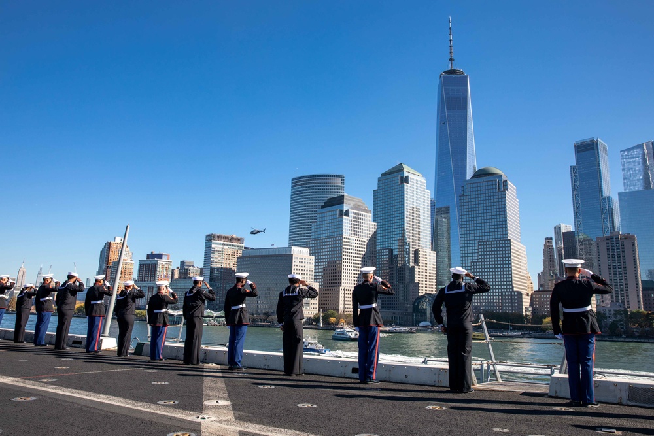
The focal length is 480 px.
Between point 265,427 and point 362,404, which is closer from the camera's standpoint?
point 265,427

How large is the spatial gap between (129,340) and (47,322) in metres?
4.36

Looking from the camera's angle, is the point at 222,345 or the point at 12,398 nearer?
the point at 12,398

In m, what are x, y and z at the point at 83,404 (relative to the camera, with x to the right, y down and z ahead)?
(-3.04, 2.32, 5.93)

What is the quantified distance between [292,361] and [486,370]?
5228mm

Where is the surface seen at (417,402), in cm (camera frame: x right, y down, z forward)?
(130, 265, 683)

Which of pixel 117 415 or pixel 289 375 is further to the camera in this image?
pixel 289 375

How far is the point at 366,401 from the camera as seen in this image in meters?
6.81

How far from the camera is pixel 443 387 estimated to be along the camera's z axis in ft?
28.0

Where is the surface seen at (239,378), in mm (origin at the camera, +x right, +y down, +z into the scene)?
(-1650, 3018, 8930)

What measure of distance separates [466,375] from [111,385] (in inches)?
226

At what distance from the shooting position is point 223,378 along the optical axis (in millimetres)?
8938

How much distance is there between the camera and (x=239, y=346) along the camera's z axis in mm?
10844

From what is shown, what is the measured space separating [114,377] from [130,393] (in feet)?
5.92

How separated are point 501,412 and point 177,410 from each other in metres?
4.12

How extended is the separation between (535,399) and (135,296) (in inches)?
426

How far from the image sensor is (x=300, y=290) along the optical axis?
10.6m

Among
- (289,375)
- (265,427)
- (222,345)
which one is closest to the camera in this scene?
(265,427)

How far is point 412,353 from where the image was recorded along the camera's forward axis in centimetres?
7275

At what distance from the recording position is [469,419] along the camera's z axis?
5746 mm

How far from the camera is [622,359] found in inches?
2746

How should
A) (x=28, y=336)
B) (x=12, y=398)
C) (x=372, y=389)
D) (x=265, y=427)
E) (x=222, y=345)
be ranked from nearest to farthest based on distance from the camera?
1. (x=265, y=427)
2. (x=12, y=398)
3. (x=372, y=389)
4. (x=222, y=345)
5. (x=28, y=336)

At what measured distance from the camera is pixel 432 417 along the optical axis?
5824mm
